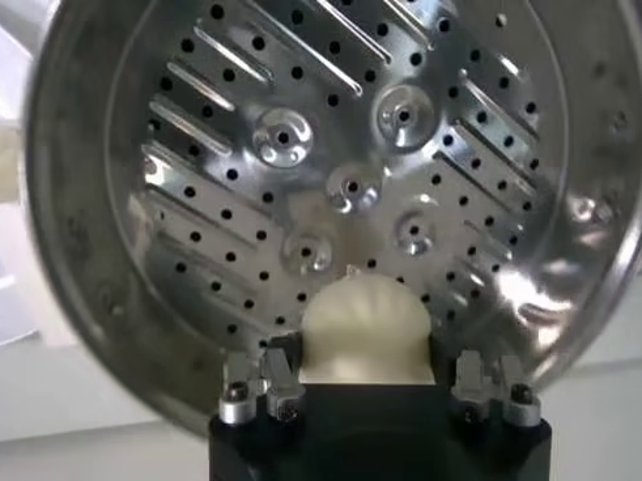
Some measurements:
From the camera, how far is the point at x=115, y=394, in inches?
18.7
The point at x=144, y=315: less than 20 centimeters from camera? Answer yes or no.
no
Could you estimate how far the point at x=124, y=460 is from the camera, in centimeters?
50.8
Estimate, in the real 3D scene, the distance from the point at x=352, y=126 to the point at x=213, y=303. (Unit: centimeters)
14.4
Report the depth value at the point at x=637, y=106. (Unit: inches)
7.9
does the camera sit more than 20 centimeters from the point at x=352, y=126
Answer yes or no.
yes
